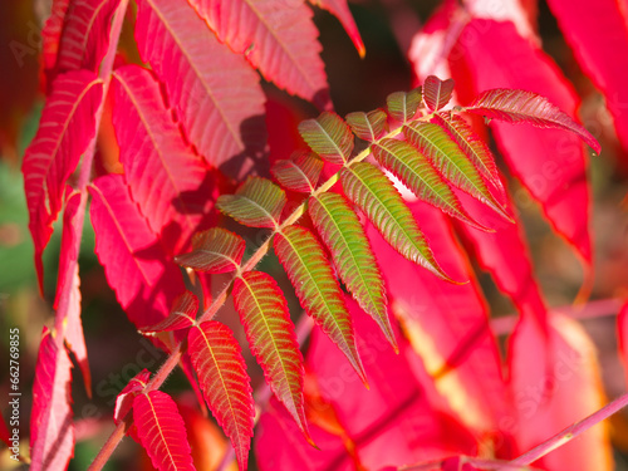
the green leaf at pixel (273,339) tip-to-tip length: 2 in
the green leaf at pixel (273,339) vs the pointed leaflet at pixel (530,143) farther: the pointed leaflet
